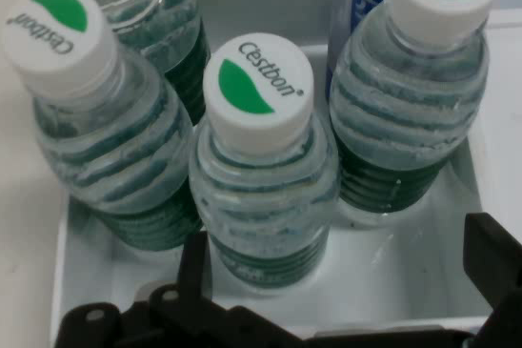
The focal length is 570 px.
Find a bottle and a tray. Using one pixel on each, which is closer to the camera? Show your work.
Bottle: at (114, 128), depth ≈ 20.1 cm
Tray: at (396, 276), depth ≈ 32.7 cm
Compare the depths: 20.1 < 32.7
Closer: bottle
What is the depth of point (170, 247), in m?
0.30
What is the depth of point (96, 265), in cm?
30.6
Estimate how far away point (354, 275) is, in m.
0.33
